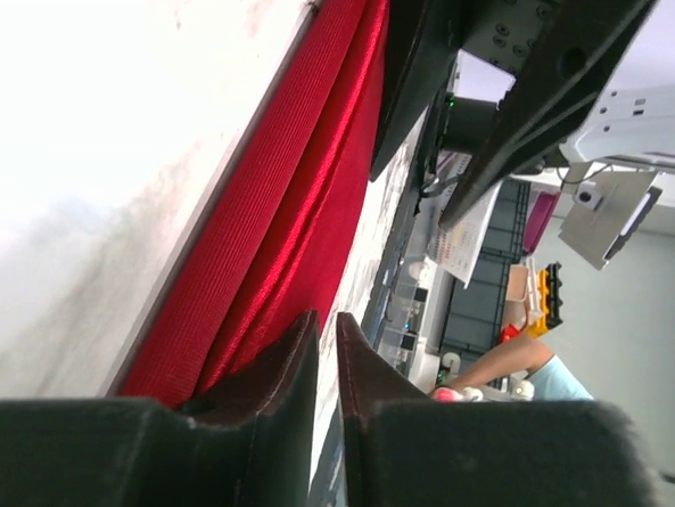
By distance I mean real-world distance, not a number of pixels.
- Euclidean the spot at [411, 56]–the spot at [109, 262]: 5.7 inches
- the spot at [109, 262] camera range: 2.6 inches
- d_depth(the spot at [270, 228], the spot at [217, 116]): 0.9 inches
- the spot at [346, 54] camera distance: 5.2 inches
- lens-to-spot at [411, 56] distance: 6.7 inches
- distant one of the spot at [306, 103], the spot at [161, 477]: the spot at [306, 103]
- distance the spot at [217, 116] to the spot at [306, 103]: 1.3 inches
